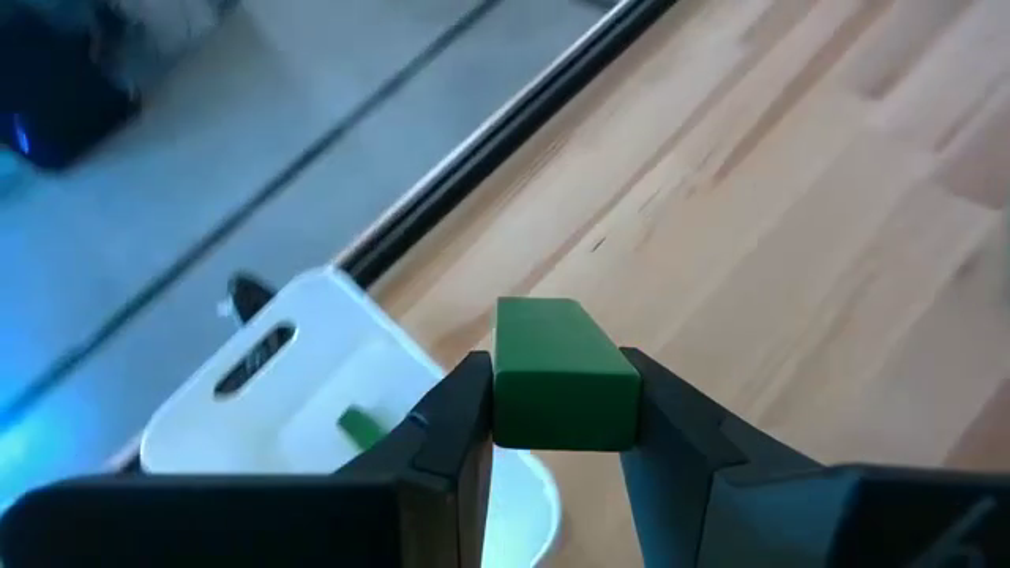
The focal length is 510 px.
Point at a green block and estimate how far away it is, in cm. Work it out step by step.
Location: (565, 377)
Endpoints: (494, 373), (637, 376)
Size in pixels = √((637 − 494)² + (376 − 373)²) = 143 px
Real size ≈ 2.5 cm
Depth = focal length × real size ÷ size in pixels = 510 × 2.5 ÷ 143 = 8.9 cm
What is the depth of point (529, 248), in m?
0.358
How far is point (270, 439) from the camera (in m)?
0.328
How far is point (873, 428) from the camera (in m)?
0.257
